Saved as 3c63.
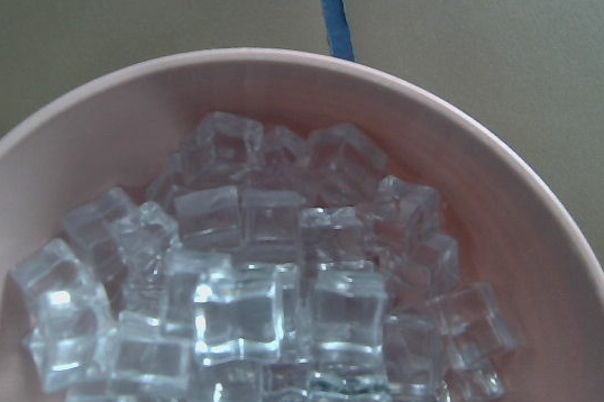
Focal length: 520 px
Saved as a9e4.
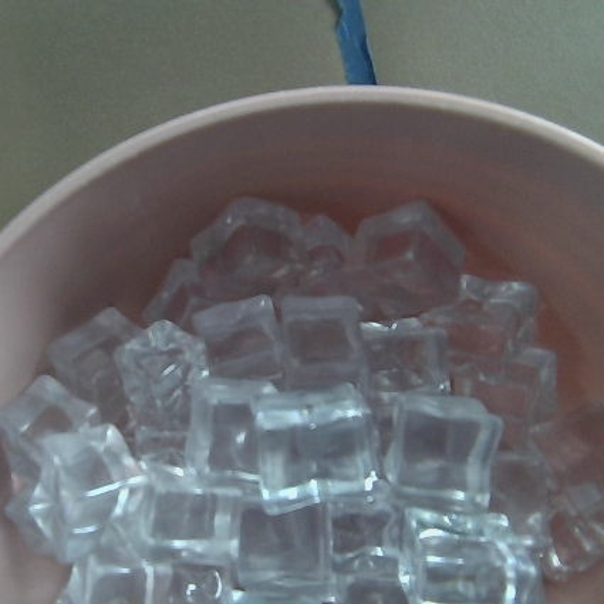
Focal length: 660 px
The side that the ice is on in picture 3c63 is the left.
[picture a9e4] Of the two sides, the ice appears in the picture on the right.
